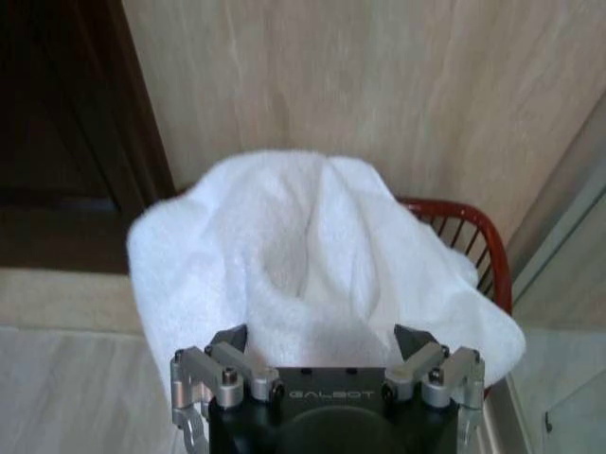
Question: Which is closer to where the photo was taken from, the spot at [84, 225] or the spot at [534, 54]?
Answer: spot at [534, 54]

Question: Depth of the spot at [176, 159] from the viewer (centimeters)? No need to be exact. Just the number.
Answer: 42

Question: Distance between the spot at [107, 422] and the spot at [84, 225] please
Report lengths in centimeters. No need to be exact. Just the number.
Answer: 33

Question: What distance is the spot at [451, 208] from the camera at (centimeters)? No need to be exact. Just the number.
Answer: 41

